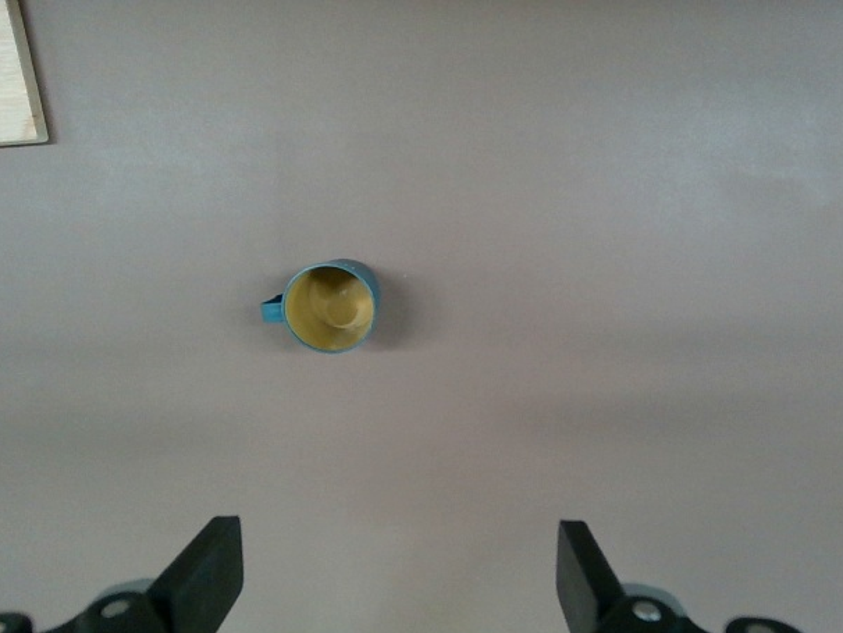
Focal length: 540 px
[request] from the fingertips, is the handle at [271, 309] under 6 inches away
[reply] no
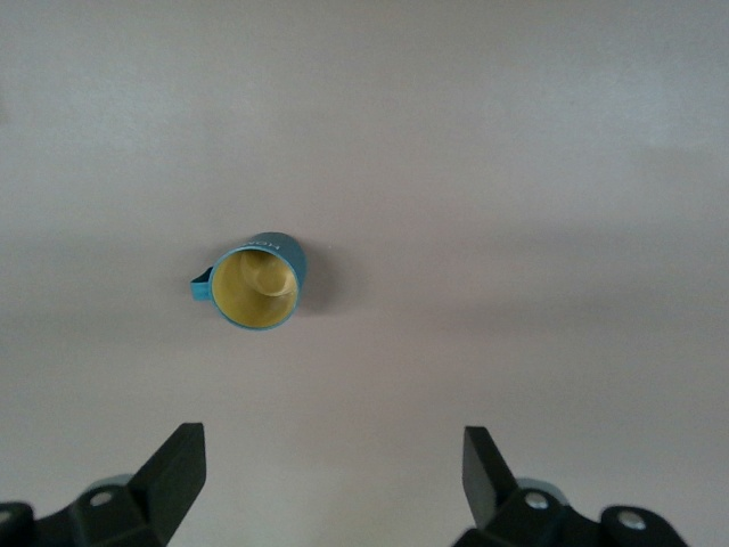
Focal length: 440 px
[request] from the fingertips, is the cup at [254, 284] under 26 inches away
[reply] yes
